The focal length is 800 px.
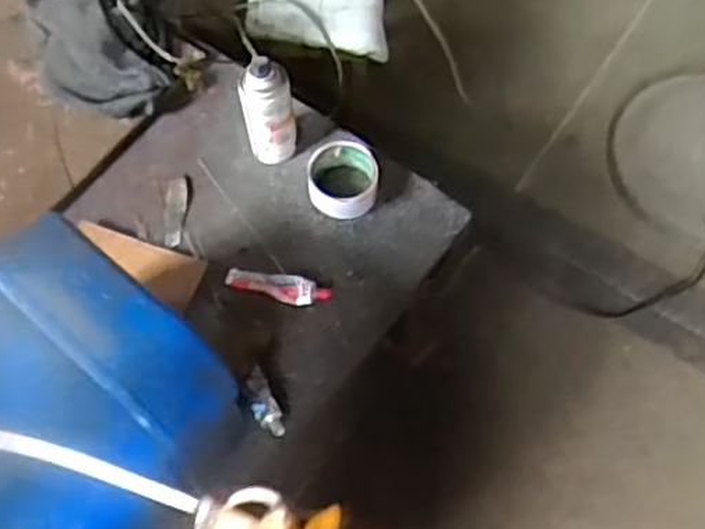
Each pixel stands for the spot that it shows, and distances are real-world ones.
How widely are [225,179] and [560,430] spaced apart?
68.6cm

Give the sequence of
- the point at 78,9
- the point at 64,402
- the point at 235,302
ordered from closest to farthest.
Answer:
the point at 64,402 → the point at 235,302 → the point at 78,9

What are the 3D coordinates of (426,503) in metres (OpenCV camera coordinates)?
(0.121, 0.391, 1.321)

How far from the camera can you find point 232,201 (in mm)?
1003

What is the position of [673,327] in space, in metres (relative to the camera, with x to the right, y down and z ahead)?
(0.529, 0.104, 1.355)

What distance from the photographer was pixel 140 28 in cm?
101.9

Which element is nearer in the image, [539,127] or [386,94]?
[539,127]

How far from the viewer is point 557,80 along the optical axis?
1545 mm

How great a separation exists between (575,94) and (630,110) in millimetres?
105

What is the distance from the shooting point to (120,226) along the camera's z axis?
3.234ft

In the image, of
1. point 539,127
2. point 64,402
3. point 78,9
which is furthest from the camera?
point 539,127

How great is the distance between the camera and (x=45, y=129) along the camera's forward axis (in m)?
1.03

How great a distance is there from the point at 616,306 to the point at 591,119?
0.36m

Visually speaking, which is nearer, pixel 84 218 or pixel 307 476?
pixel 84 218

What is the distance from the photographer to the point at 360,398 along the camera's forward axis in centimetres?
135.4

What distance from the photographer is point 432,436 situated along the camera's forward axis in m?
1.34

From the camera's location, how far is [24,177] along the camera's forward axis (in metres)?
1.00

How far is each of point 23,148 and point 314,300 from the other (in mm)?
440

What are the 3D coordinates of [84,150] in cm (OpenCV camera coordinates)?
(-34.7, -14.8, 101.9)

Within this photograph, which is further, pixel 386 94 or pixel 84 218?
pixel 386 94

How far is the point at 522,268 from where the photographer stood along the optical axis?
4.920ft

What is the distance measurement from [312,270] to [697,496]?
0.73m

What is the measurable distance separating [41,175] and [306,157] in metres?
0.34
